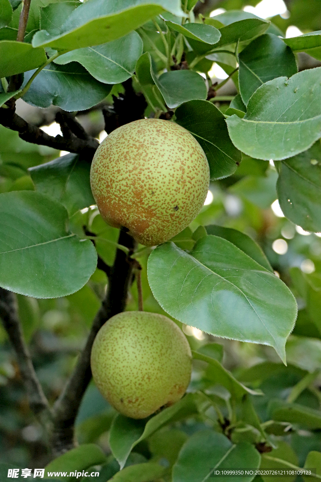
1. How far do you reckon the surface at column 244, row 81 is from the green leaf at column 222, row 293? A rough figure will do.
Approx. 0.16 metres
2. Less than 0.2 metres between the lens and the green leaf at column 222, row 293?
No
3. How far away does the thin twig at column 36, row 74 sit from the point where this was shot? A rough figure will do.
Approx. 0.39 metres
